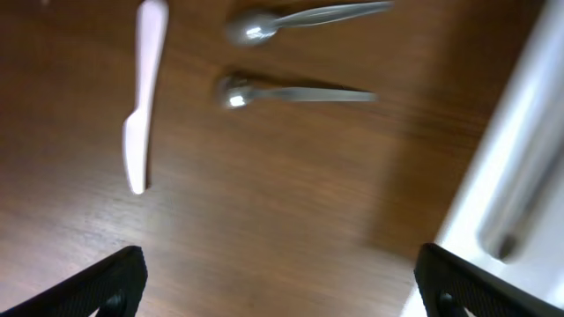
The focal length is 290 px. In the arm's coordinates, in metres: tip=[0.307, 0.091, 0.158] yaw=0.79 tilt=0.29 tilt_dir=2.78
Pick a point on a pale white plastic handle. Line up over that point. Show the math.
Pale white plastic handle: at (145, 89)
Going straight down, the gripper lands at: (304, 162)
Offset right in the picture ≈ -0.144 m
Offset up in the picture ≈ 0.064 m
Picture right, in the arm's axes = (cos(yaw), sin(yaw)) = (cos(0.79), sin(0.79)) = (0.704, 0.710)
Picture up, in the arm's axes = (-sin(yaw), cos(yaw)) = (-0.710, 0.704)
Move = offset right × picture right + offset up × picture up = -0.144 × (0.704, 0.710) + 0.064 × (-0.710, 0.704) = (-0.147, -0.057) m
Target = tip + move = (0.307, 0.091) + (-0.147, -0.057) = (0.160, 0.034) m
Length of the move = √((-0.147)² + (-0.057)²) = 0.158 m
Lined up before the move (within 0.02 m)? 0.158 ≥ 0.02, so no
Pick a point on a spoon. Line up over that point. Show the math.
Spoon: at (238, 92)
Going straight down, the gripper lands at: (304, 162)
Offset right in the picture ≈ -0.059 m
Offset up in the picture ≈ 0.061 m
Picture right, in the arm's axes = (cos(yaw), sin(yaw)) = (cos(0.79), sin(0.79)) = (0.704, 0.710)
Picture up, in the arm's axes = (-sin(yaw), cos(yaw)) = (-0.710, 0.704)
Move = offset right × picture right + offset up × picture up = -0.059 × (0.704, 0.710) + 0.061 × (-0.710, 0.704) = (-0.085, 0.001) m
Target = tip + move = (0.307, 0.091) + (-0.085, 0.001) = (0.222, 0.092) m
Length of the move = √((-0.085)² + 0.001²) = 0.085 m
Lined up before the move (within 0.02 m)? 0.085 ≥ 0.02, so no
